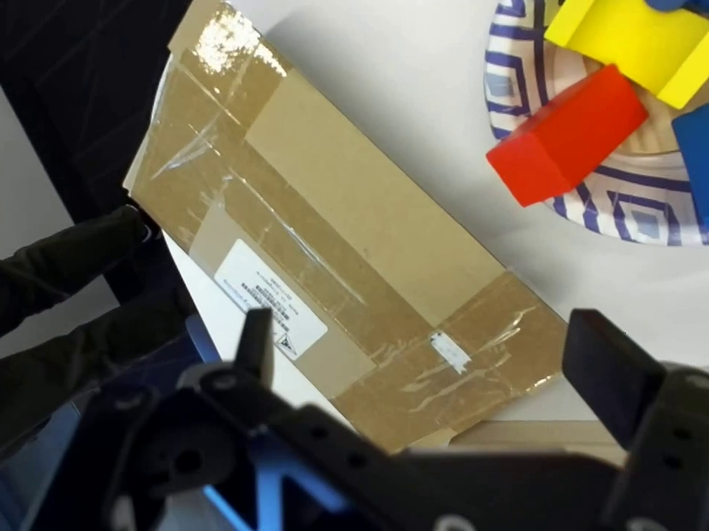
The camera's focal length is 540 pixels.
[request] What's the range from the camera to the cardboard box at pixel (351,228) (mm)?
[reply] roughly 273 mm
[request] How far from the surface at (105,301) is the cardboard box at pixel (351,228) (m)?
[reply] roughly 1.502 m
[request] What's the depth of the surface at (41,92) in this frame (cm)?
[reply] roughly 152.7 cm
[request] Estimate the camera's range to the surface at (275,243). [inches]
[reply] roughly 12.0 in
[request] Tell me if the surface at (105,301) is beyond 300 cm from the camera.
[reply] no
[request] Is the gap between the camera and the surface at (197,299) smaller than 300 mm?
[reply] no
